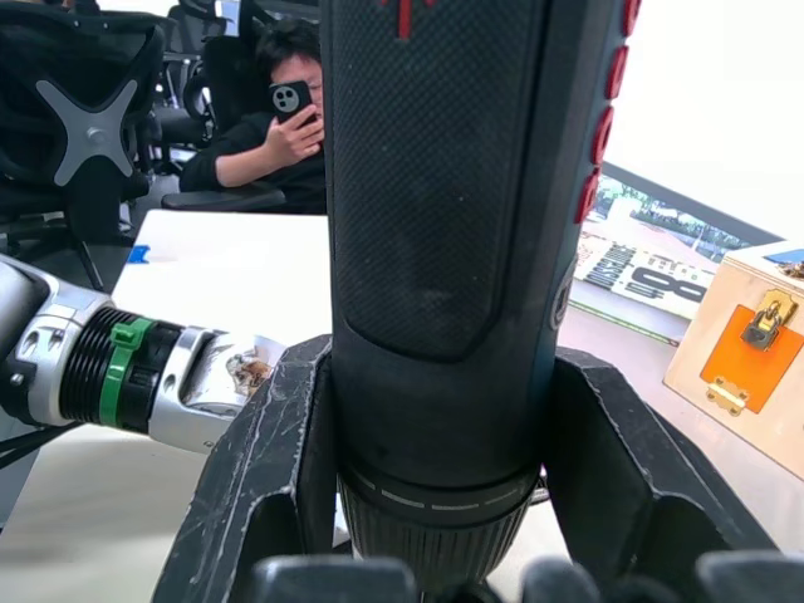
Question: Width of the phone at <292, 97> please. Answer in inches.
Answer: 2.7 in

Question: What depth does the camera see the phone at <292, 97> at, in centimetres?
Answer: 88.7 cm

